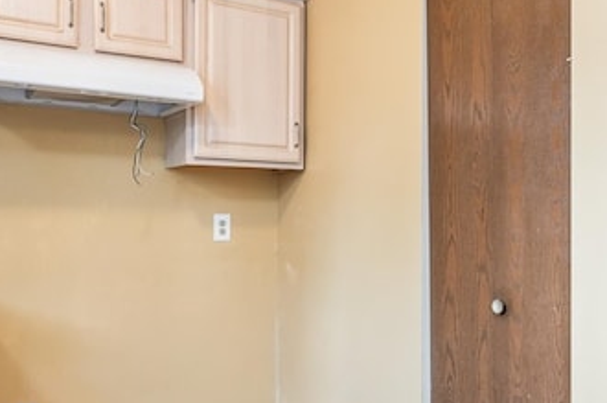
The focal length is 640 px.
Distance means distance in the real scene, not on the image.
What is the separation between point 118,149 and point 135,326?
0.74 metres

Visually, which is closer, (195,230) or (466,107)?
(466,107)

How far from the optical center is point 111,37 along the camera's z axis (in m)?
2.43

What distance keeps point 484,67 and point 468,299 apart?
723 mm

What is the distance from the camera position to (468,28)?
6.52 ft

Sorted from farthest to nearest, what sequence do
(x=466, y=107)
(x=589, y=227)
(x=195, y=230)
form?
(x=195, y=230) → (x=466, y=107) → (x=589, y=227)

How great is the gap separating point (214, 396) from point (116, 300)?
62cm

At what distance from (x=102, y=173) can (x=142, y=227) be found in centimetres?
27

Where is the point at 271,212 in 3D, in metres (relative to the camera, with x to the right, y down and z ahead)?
(-0.14, 0.05, 3.09)

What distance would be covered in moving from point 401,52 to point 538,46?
0.60 meters

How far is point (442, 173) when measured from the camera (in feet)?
6.85

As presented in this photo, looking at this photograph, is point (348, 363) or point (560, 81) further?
point (348, 363)

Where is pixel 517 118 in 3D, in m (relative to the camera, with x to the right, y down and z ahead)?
(0.62, -0.24, 1.80)

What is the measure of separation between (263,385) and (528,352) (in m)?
1.58

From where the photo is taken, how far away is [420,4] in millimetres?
2183

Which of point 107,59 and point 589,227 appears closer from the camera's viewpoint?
point 589,227

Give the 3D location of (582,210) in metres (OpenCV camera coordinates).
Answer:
(0.72, 0.02, 1.59)

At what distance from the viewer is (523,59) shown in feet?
5.88

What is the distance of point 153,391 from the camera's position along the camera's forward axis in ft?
9.20

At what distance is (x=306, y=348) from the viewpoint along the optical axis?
9.30 feet

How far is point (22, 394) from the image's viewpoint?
2.58 meters

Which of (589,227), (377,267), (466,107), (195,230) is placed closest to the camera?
(589,227)

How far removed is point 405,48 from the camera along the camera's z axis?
2.24 meters
